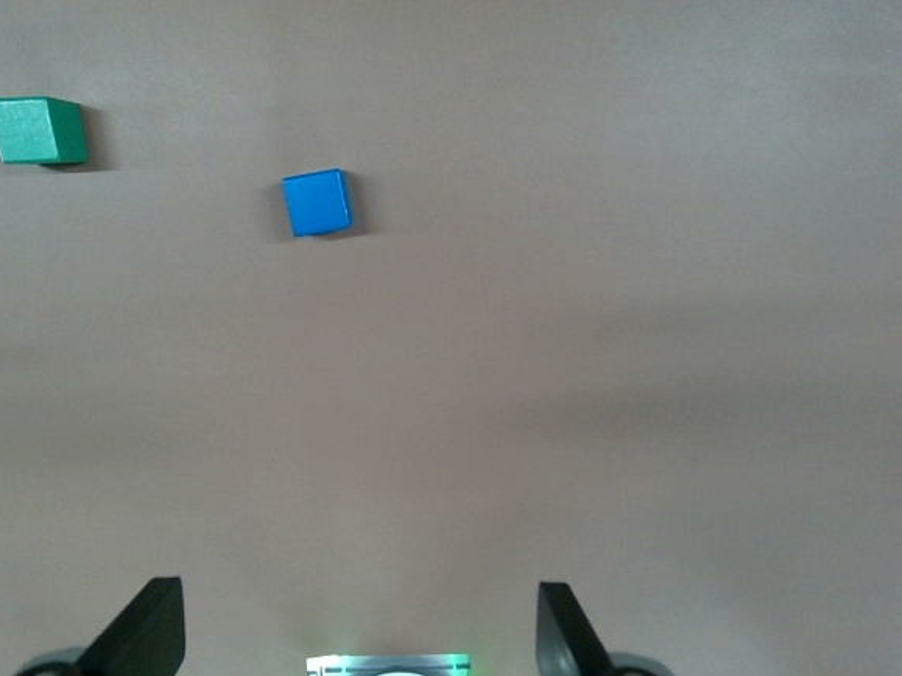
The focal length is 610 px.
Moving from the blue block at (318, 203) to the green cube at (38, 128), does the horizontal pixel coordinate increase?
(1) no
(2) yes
(1) no
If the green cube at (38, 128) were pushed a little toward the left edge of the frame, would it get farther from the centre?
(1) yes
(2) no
(1) yes
